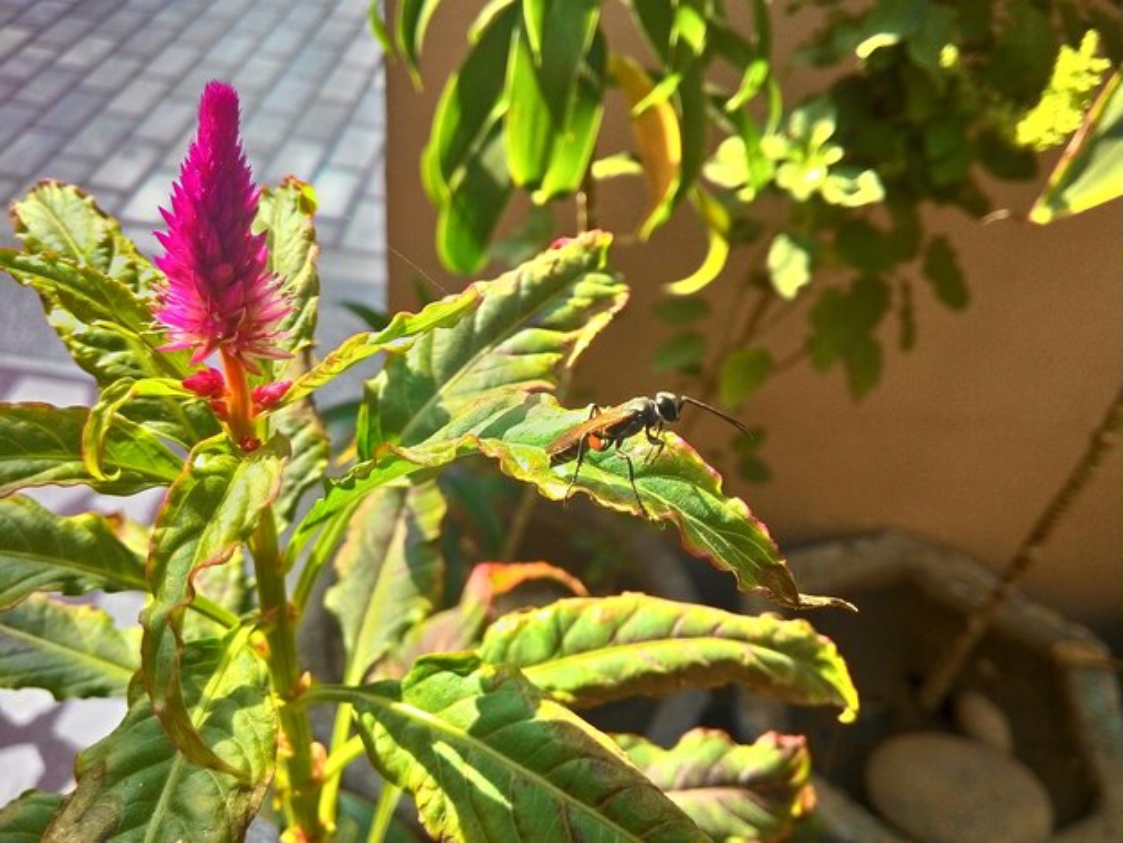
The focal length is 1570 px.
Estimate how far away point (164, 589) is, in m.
0.274
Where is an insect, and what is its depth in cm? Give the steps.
Position in the image: (623, 429)
Endpoints: (548, 456), (716, 408)
Size in the image = √((716 − 548)² + (456 − 408)²) = 175 px
True size ≈ 3.2 cm
Depth = focal length × true size / size in the image = 1570 × 3.2 / 175 = 28.7 cm
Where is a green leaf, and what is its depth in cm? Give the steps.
Position in the image: (601, 479)
Endpoints: (386, 447), (838, 603)
Size in the image = √((838 − 386)² + (603 − 447)²) = 478 px
True size ≈ 8.6 cm
Depth = focal length × true size / size in the image = 1570 × 8.6 / 478 = 28.2 cm
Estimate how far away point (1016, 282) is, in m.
0.606
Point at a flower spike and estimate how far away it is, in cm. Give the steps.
Position in the image: (217, 248)
Endpoints: (210, 83), (225, 356)
Size in the image = √((225 − 210)² + (356 − 83)²) = 273 px
True size ≈ 4.8 cm
Depth = focal length × true size / size in the image = 1570 × 4.8 / 273 = 27.6 cm
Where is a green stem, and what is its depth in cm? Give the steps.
Position in the image: (1019, 562)
Endpoints: (922, 709), (1120, 393)
Size in the image = √((1120 − 922)² + (709 − 393)²) = 373 px
True size ≈ 13.7 cm
Depth = focal length × true size / size in the image = 1570 × 13.7 / 373 = 57.7 cm
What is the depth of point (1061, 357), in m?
0.625
